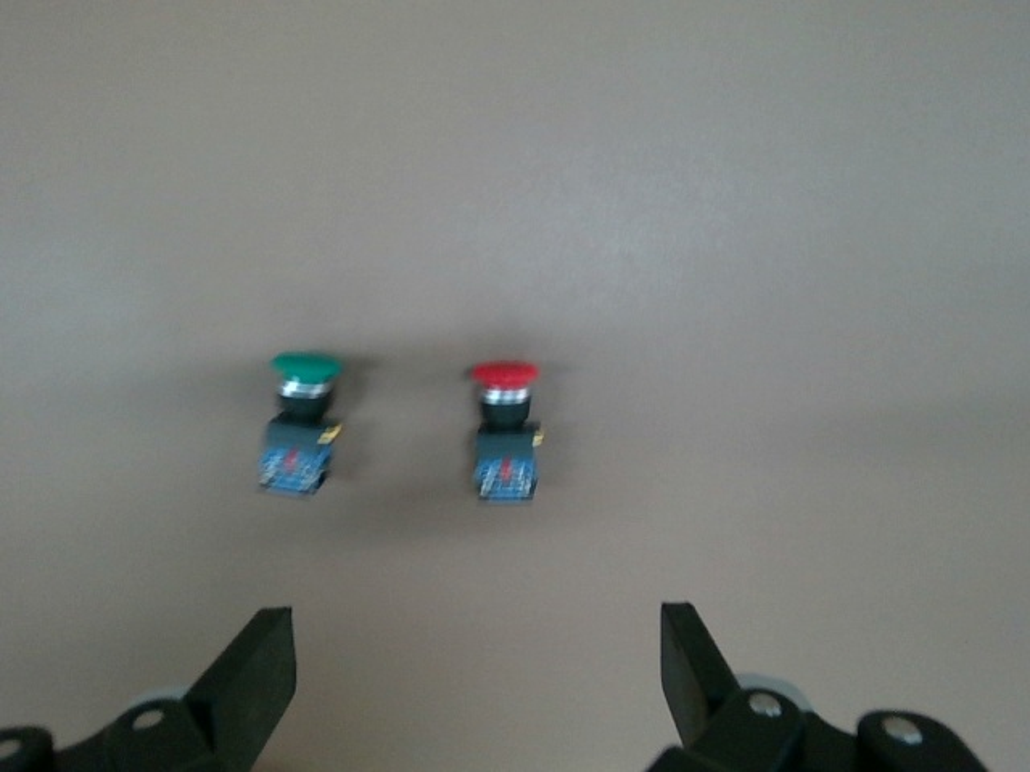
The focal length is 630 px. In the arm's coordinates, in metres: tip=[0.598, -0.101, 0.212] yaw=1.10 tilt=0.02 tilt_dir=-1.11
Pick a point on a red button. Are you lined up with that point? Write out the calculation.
Red button: pixel (507, 422)
Going straight down, the gripper lands at: (500, 446)
Gap right in the picture ~ 0.004 m
Gap up in the picture ~ 0.013 m
Picture right, in the arm's axes = (cos(yaw), sin(yaw)) = (cos(1.10), sin(1.10)) = (0.454, 0.891)
Picture up, in the arm's axes = (-sin(yaw), cos(yaw)) = (-0.891, 0.454)
Move = gap right * picture right + gap up * picture up = 0.004 * (0.454, 0.891) + 0.013 * (-0.891, 0.454) = (-0.010, 0.009) m
Goal = tip + move = (0.598, -0.101) + (-0.010, 0.009) = (0.588, -0.092) m
Distance to move = sqrt((-0.010)**2 + 0.009**2) = 0.013 m
Lined up (within 0.02 m)? 0.013 < 0.02, so yes
